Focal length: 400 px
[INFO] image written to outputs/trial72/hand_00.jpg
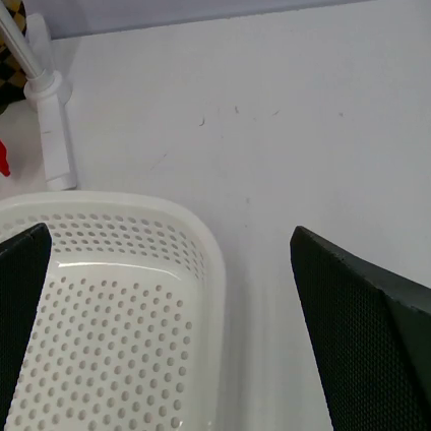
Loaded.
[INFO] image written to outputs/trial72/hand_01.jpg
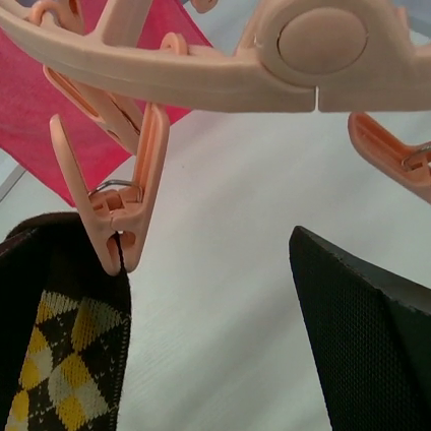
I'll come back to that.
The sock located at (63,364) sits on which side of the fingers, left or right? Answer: left
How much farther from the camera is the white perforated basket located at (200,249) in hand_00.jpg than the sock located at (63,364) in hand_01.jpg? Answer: 14.0 cm
